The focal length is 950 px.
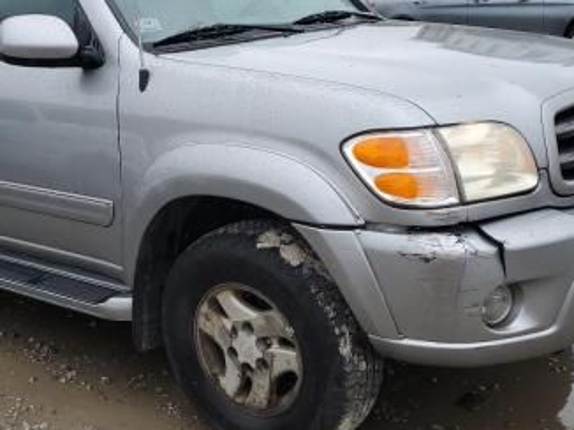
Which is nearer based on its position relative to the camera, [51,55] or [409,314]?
[409,314]

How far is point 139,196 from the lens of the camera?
337 centimetres

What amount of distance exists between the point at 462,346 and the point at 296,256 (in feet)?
1.89

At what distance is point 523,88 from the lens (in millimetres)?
3125

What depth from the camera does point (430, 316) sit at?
2.85 meters

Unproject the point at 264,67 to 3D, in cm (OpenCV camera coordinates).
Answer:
(-7, -50, 322)

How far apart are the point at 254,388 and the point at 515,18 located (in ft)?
40.2

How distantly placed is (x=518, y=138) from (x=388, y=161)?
0.43 m

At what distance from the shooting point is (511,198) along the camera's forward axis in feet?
9.64

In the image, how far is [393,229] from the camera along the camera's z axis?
2.87 m

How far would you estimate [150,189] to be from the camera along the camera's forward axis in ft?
10.9

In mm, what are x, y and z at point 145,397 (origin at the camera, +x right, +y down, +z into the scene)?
(-578, 742, 3881)

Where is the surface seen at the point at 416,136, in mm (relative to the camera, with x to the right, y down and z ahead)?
(382, -234, 2867)

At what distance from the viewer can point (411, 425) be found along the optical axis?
3633mm

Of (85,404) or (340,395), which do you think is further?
(85,404)

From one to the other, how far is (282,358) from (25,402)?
126 centimetres

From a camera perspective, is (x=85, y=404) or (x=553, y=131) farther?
(x=85, y=404)

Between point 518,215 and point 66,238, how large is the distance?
1.76 meters

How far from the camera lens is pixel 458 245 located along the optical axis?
281 centimetres

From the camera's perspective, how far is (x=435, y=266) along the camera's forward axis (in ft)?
9.17

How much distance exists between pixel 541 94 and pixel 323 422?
127 cm
